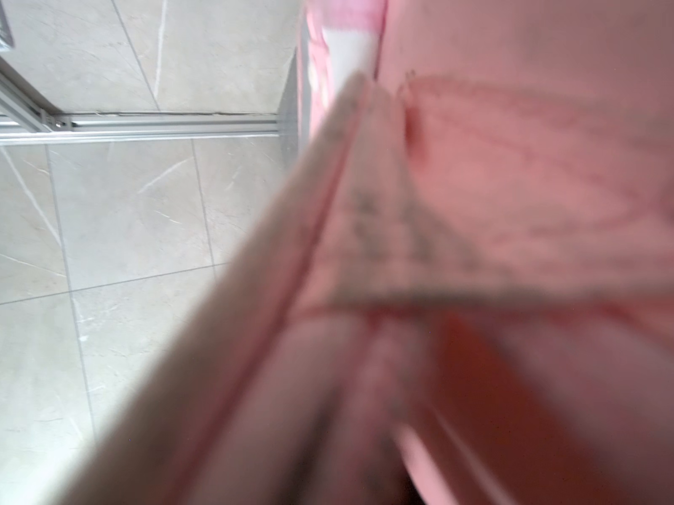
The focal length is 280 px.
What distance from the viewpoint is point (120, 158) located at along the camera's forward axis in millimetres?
580

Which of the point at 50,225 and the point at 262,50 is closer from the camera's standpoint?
the point at 262,50

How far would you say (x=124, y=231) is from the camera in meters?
0.574

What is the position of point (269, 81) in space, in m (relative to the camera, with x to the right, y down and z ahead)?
(-0.126, -0.296, 0.528)

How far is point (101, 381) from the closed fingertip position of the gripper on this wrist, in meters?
0.666

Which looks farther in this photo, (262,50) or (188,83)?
(188,83)

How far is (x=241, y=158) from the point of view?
64.9cm

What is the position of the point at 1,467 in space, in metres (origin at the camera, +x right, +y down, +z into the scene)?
(-0.580, 0.347, 0.487)

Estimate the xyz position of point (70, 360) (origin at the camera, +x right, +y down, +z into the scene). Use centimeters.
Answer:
(-50.3, 19.1, 53.4)

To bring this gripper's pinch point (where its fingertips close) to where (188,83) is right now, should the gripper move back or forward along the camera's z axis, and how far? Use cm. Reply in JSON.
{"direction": "forward", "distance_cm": 41.1}

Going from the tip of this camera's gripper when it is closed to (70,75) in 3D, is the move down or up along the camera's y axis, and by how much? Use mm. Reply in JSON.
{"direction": "up", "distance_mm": 310}

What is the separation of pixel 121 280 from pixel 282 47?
50.9cm

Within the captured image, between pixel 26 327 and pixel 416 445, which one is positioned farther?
pixel 26 327

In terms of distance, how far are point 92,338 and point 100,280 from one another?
0.346ft

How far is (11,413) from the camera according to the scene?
49.7 centimetres

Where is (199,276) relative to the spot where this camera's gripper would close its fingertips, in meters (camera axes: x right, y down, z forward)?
(-0.296, -0.003, 0.514)

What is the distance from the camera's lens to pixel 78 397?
0.533 metres

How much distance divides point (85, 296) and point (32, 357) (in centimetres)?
12.6

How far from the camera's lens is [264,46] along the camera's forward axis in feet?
1.453

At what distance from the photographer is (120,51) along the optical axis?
1.366 feet

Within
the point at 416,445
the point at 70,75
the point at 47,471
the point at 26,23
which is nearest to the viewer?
the point at 416,445

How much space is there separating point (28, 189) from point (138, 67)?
1.052 feet

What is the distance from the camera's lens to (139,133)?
57.6cm

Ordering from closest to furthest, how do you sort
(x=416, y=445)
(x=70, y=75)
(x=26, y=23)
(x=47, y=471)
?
(x=416, y=445) → (x=26, y=23) → (x=70, y=75) → (x=47, y=471)

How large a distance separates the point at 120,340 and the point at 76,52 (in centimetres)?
46.1

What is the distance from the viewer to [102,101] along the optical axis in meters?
0.514

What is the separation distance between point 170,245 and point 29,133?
0.294 meters
